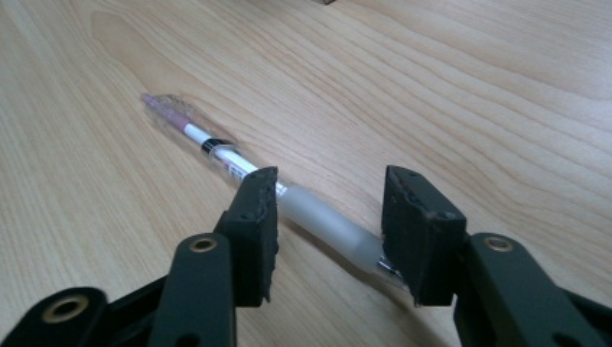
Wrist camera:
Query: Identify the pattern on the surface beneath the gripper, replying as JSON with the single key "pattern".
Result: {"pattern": "wood grain"}
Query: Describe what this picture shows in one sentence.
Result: A pen with a clear cap and a frosted grip lies diagonally on a light wooden surface between the two black jaws of a gripper.
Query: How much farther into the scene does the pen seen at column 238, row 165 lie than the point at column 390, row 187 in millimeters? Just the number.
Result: 40
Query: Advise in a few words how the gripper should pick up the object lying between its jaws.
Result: Close gently around the frosted grip.
